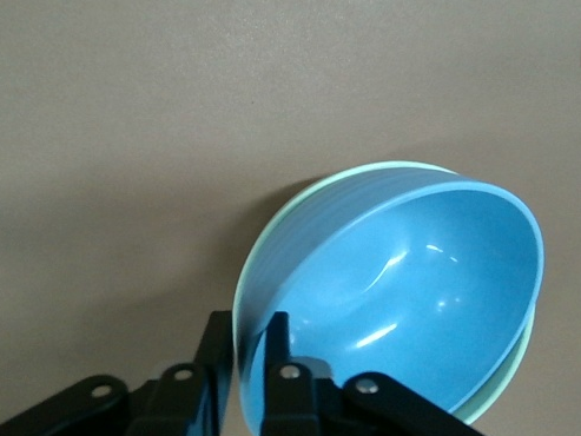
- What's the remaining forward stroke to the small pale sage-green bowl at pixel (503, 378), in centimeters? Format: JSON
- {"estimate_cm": 4.7}
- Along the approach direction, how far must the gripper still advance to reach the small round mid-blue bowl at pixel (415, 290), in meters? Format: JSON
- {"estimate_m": 0.066}
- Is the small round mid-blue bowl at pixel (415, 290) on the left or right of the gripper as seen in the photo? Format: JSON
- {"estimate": "right"}
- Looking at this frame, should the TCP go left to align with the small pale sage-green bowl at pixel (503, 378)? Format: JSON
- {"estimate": false}
